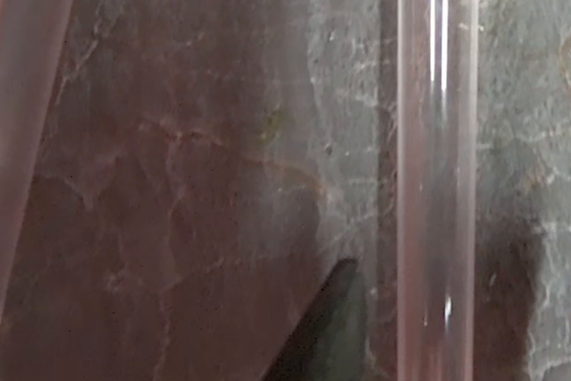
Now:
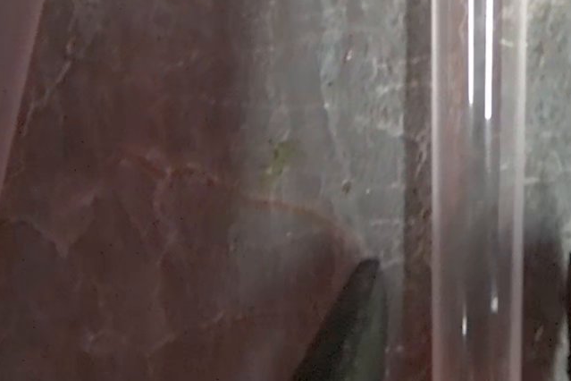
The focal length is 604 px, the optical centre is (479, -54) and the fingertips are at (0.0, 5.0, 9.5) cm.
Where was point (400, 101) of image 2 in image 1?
[375, 76]
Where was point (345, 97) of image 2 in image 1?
[328, 72]
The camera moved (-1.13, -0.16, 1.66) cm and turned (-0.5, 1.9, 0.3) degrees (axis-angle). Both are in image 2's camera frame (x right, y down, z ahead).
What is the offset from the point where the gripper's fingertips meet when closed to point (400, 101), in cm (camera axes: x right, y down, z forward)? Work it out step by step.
In image 1: (375, 76)
Lens distortion: small
With the camera's turn undone = (375, 76) rotated by (0.5, -1.9, -0.3) degrees = (355, 72)
Parallax in x = 355 - 400 = -45 px
Pixels from centre = 355 - 479 = -124 px
Depth = (focal length * move right - pixels from centre * move ahead) / parallax = (604 * (-1.13) - (-124) * 1.66) / (-45) = (-682.52 - (-205.84)) / (-45) = -476.68 / (-45) = 10.6 cm
Right of the camera: about -1.4 cm
Down from the camera: about 2.5 cm
From the fingertips = (right, down, depth) - fingertips = (-1.4, 2.5, 10.6) - (0.0, 5.0, 9.5) = (-1.4, -2.5, 1.1) cm
If I closed now, would that point be between the fingertips? no
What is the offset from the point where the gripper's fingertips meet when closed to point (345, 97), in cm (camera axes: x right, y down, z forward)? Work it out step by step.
In image 1: (328, 72)
Lens distortion: small
With the camera's turn undone = (328, 72) rotated by (0.5, -1.9, -0.3) degrees = (307, 68)
Parallax in x = 307 - 345 = -38 px
Pixels from centre = 307 - 479 = -172 px
Depth = (focal length * move right - pixels from centre * move ahead) / parallax = (604 * (-1.13) - (-172) * 1.66) / (-38) = (-682.52 - (-285.52)) / (-38) = -397 / (-38) = 10.4 cm
Right of the camera: about -2.3 cm
Down from the camera: about 2.4 cm
From the fingertips = (right, down, depth) - fingertips = (-2.3, 2.4, 10.4) - (0.0, 5.0, 9.5) = (-2.3, -2.6, 0.9) cm
If I closed now, would that point be between the fingertips? no
